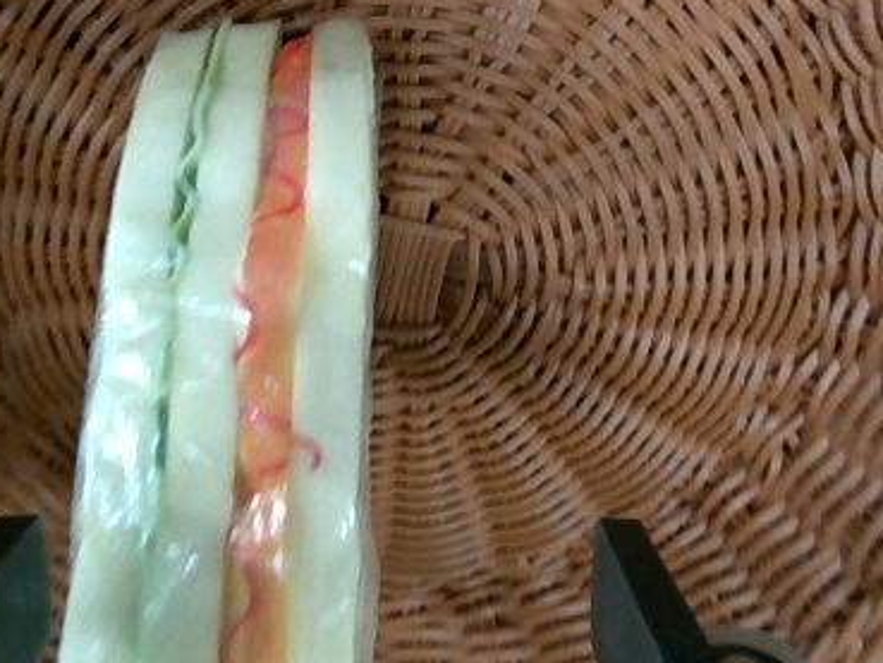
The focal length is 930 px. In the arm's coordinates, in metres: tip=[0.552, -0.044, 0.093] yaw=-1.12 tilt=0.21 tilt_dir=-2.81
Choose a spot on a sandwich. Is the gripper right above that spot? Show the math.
Sandwich: pixel (235, 415)
Spot straight below the gripper: (327, 532)
Error right in the picture ≈ -0.016 m
Error up in the picture ≈ 0.022 m
Picture right, in the arm's axes = (cos(yaw), sin(yaw)) = (cos(-1.12), sin(-1.12)) = (0.436, -0.900)
Picture up, in the arm's axes = (-sin(yaw), cos(yaw)) = (0.900, 0.436)
Move = error right * picture right + error up * picture up = -0.016 * (0.436, -0.900) + 0.022 * (0.900, 0.436) = (0.013, 0.024) m
Goal = tip + move = (0.552, -0.044) + (0.013, 0.024) = (0.565, -0.020) m
Length of the move = sqrt(0.013^2 + 0.024^2) = 0.027 m
Lined up (within 0.02 m)? 0.027 >= 0.02, so no
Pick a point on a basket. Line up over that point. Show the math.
Basket: pixel (699, 130)
Spot straight below the gripper: (327, 532)
Error right in the picture ≈ 0.082 m
Error up in the picture ≈ 0.052 m
Picture right, in the arm's axes = (cos(yaw), sin(yaw)) = (cos(-1.12), sin(-1.12)) = (0.436, -0.900)
Picture up, in the arm's axes = (-sin(yaw), cos(yaw)) = (0.900, 0.436)
Move = error right * picture right + error up * picture up = 0.082 * (0.436, -0.900) + 0.052 * (0.900, 0.436) = (0.083, -0.051) m
Goal = tip + move = (0.552, -0.044) + (0.083, -0.051) = (0.635, -0.095) m
Length of the move = sqrt(0.083^2 + (-0.051)^2) = 0.097 m
Already lined up (within 0.02 m)? 0.097 >= 0.02, so no
